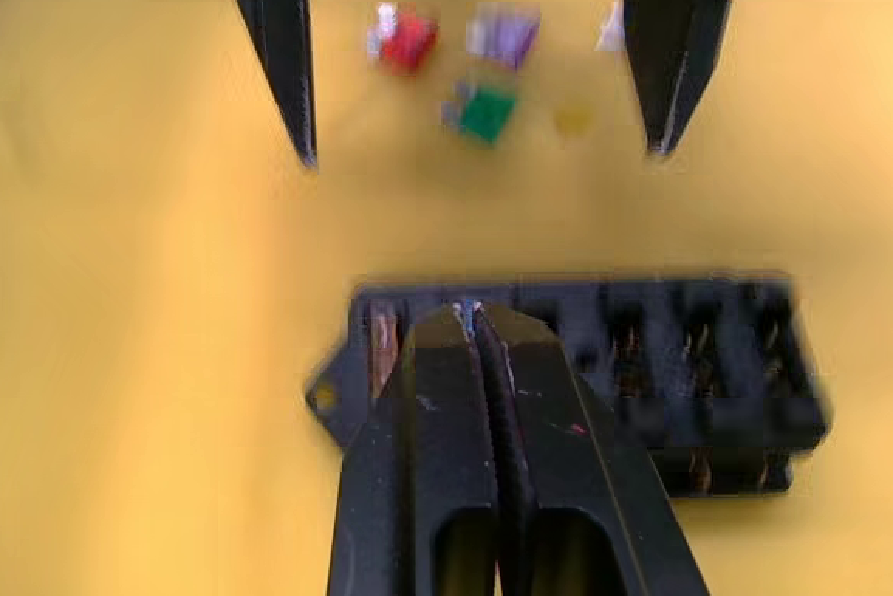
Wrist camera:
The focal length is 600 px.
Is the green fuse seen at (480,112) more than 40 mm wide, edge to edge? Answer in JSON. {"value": false}
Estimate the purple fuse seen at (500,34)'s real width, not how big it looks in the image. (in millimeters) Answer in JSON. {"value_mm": 21}
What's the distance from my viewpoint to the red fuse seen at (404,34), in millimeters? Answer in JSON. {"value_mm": 180}
